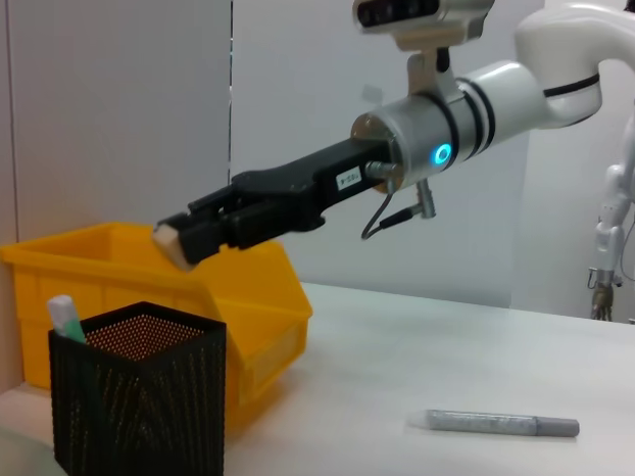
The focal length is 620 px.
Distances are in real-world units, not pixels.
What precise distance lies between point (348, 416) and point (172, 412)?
19.7cm

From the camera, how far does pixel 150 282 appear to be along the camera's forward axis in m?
0.448

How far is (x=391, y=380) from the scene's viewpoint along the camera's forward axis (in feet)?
1.874

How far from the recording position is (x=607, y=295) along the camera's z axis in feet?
7.873

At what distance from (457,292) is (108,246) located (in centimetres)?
46.8

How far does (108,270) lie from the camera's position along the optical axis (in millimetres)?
459

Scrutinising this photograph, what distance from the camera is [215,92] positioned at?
821 millimetres

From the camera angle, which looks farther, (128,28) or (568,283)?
(568,283)

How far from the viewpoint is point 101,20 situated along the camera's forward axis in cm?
58.4

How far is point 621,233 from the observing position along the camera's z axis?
7.603ft

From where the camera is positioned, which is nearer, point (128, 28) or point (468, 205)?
point (128, 28)

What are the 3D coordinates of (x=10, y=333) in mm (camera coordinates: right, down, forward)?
(-250, 78, 509)

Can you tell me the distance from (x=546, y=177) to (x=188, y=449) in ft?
7.757

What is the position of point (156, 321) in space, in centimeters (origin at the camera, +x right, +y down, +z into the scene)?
(-10.4, 5.4, 40.2)

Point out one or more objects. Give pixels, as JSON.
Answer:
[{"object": "eraser", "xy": [171, 244]}]

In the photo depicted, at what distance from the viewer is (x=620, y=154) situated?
2.394 m

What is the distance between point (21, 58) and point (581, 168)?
7.603 feet

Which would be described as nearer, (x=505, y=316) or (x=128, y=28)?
(x=128, y=28)
